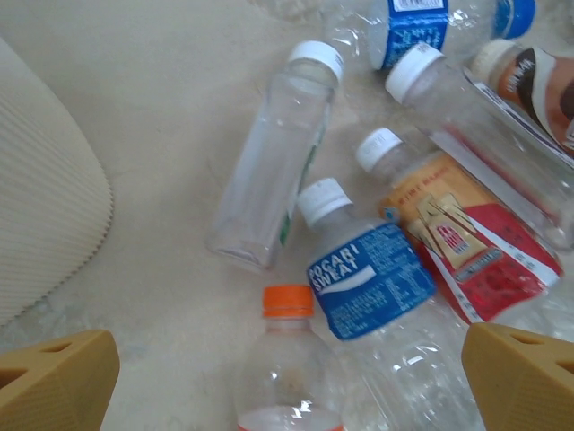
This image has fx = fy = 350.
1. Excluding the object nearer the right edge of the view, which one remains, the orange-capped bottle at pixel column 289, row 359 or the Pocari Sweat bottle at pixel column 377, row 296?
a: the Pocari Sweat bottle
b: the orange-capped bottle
b
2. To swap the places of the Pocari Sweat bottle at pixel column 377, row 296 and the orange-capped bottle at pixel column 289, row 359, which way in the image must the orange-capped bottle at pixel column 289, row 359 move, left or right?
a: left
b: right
b
